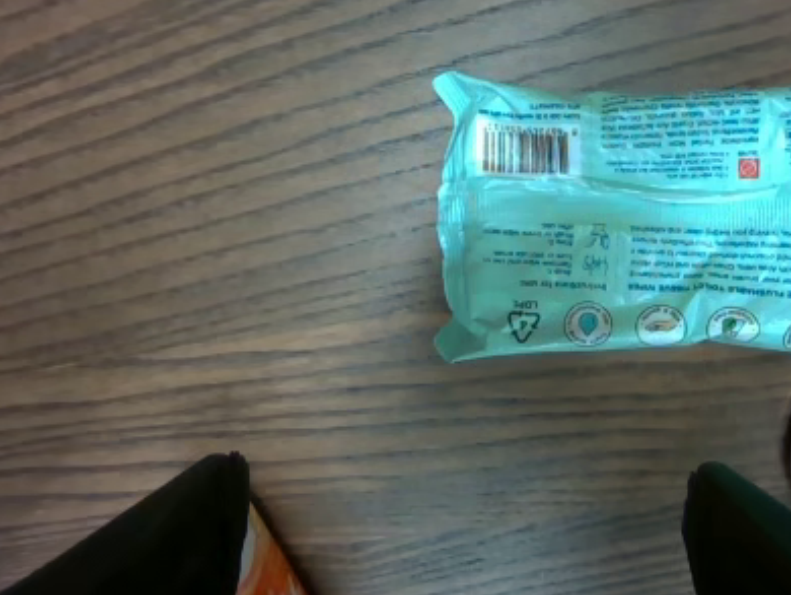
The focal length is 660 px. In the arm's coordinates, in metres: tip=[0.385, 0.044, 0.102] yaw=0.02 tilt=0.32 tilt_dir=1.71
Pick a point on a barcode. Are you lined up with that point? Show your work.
Barcode: at (524, 151)
Spot straight below the gripper: (486, 343)
Gap right in the image ≈ 0.010 m
Gap up in the image ≈ 0.053 m
Image right, in the arm's axes = (cos(yaw), sin(yaw)) = (cos(0.02), sin(0.02)) = (1.000, 0.020)
Image up, in the arm's axes = (-sin(yaw), cos(yaw)) = (-0.020, 1.000)
Move = gap right × image right + gap up × image up = 0.010 × (1.000, 0.020) + 0.053 × (-0.020, 1.000) = (0.009, 0.053) m
Target = tip + move = (0.385, 0.044) + (0.009, 0.053) = (0.394, 0.097) m
Distance to move = √(0.009² + 0.053²) = 0.054 m
Lined up (within 0.02 m)? 0.054 ≥ 0.02, so no
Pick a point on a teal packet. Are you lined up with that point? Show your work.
Teal packet: at (664, 222)
Spot straight below the gripper: (486, 343)
Gap right in the image ≈ 0.047 m
Gap up in the image ≈ 0.033 m
Image right, in the arm's axes = (cos(yaw), sin(yaw)) = (cos(0.02), sin(0.02)) = (1.000, 0.020)
Image up, in the arm's axes = (-sin(yaw), cos(yaw)) = (-0.020, 1.000)
Move = gap right × image right + gap up × image up = 0.047 × (1.000, 0.020) + 0.033 × (-0.020, 1.000) = (0.046, 0.034) m
Target = tip + move = (0.385, 0.044) + (0.046, 0.034) = (0.431, 0.078) m
Distance to move = √(0.046² + 0.034²) = 0.057 m
Lined up (within 0.02 m)? 0.057 ≥ 0.02, so no
